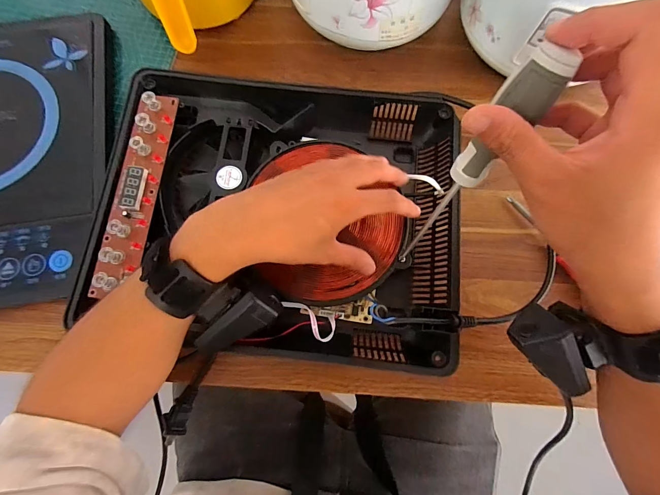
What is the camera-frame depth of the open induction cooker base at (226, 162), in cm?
34.3
